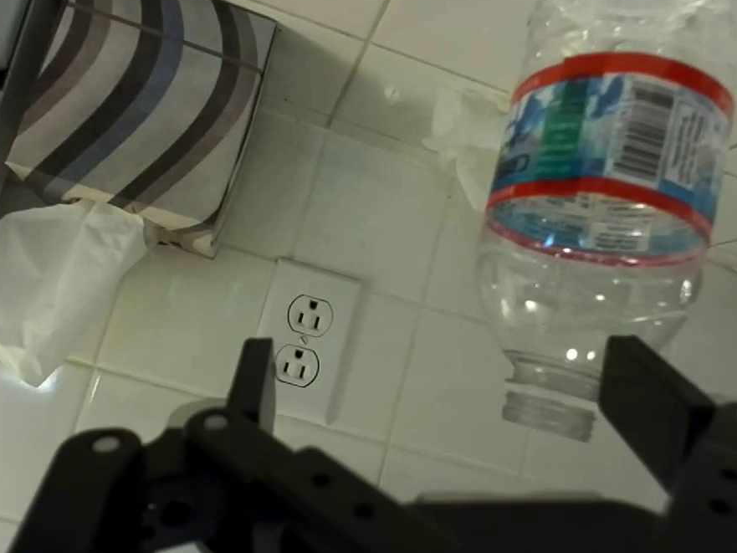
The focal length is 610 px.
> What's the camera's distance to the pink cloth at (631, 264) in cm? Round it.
no pink cloth visible
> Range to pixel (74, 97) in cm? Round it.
about 33 centimetres
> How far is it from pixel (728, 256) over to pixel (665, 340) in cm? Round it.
about 42 centimetres
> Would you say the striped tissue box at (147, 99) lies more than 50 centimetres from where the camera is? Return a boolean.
false
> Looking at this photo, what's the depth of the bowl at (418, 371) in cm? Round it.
bowl not found
